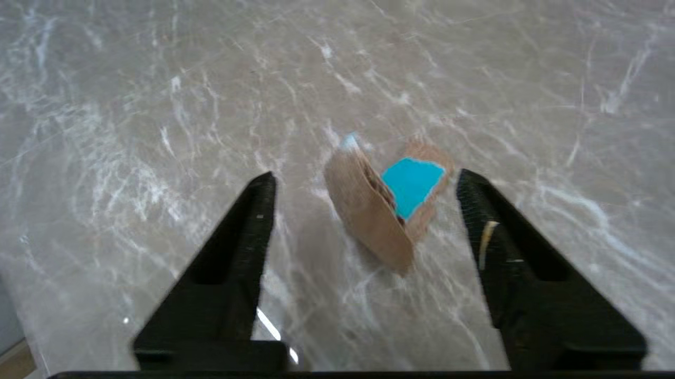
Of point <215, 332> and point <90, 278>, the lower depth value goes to point <215, 332>.
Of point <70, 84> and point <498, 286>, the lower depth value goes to point <498, 286>.
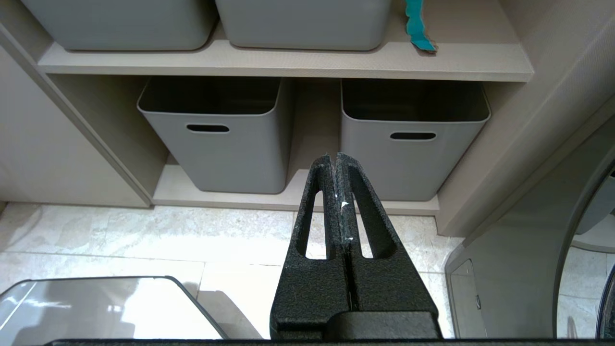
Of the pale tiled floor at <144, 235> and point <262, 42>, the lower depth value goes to point <262, 42>.
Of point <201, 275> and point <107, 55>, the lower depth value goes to point <107, 55>.
